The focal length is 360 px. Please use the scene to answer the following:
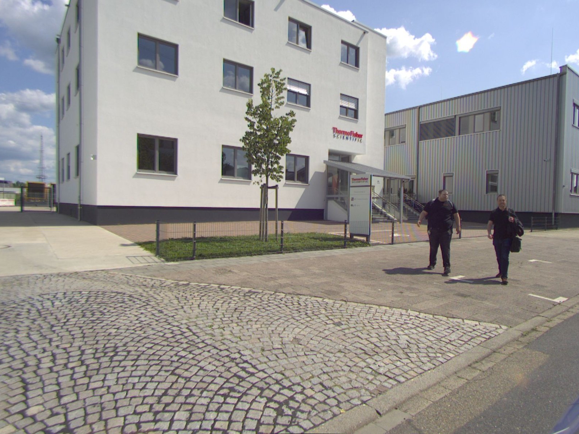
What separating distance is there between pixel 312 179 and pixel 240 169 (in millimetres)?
4933

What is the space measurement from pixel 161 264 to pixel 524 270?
8532mm

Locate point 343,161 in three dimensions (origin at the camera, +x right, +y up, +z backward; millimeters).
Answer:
(3738, 3638, -24475)

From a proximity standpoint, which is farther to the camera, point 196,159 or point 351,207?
point 196,159

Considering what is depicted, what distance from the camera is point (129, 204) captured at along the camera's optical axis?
55.2ft

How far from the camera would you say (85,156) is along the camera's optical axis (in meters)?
18.6

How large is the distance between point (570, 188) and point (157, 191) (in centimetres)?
2693

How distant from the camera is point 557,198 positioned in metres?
24.0

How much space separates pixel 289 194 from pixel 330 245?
11.2 metres

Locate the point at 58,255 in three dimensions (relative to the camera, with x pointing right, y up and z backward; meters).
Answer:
(-5.50, -0.88, -8.85)

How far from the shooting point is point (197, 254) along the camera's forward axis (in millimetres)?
8784

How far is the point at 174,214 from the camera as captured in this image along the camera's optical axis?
18054 millimetres

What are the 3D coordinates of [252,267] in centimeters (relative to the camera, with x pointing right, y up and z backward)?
(-79, -105, -787)

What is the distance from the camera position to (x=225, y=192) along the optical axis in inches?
773

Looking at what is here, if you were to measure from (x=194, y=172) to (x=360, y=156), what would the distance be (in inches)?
536

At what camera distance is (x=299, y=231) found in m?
15.8

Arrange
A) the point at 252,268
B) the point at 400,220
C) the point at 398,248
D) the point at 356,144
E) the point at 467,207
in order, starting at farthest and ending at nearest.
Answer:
the point at 467,207
the point at 356,144
the point at 400,220
the point at 398,248
the point at 252,268

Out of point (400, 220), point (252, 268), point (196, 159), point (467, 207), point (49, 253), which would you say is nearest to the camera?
point (252, 268)

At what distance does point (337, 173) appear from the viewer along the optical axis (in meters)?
28.0

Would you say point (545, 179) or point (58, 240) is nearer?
point (58, 240)

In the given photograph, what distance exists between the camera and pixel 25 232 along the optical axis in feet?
44.0

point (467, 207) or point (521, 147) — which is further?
point (467, 207)

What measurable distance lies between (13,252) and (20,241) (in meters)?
2.47
